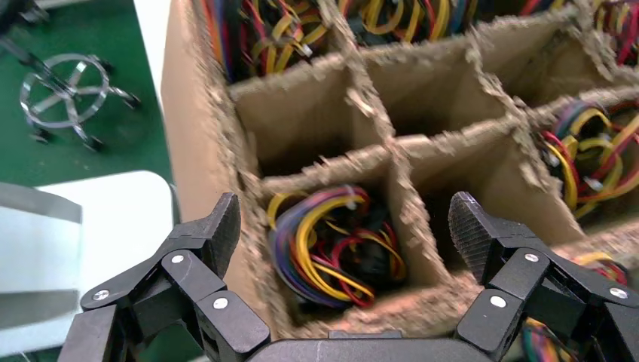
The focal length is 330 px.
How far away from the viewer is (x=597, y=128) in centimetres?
22.9

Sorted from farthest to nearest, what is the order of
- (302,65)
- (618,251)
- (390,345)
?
1. (302,65)
2. (618,251)
3. (390,345)

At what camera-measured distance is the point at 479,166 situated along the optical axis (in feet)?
0.876

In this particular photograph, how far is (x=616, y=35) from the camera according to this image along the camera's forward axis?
24.1cm

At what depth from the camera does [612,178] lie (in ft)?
0.740

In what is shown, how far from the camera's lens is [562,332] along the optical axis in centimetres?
9.4

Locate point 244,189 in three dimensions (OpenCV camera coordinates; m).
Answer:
(-0.049, 0.003, 0.209)

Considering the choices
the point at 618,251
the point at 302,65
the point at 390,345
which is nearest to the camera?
the point at 390,345

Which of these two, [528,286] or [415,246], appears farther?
[415,246]

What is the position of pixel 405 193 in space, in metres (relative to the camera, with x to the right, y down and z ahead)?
(0.052, 0.005, 0.205)

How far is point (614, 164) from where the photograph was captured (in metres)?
0.224

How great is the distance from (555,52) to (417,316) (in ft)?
0.830

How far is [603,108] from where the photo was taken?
0.226 metres

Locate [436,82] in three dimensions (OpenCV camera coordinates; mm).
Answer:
(96, -85, 274)

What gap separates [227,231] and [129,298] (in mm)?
46

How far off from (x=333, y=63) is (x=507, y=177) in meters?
0.152

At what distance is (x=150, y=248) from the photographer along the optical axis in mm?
1282

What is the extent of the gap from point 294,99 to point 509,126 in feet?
0.504

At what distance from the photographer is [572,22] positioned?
255 millimetres

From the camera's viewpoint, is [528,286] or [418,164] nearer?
[528,286]

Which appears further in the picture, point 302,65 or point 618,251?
point 302,65

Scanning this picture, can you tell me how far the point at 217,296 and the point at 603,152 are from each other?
0.265 meters

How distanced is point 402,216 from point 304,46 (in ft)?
0.466
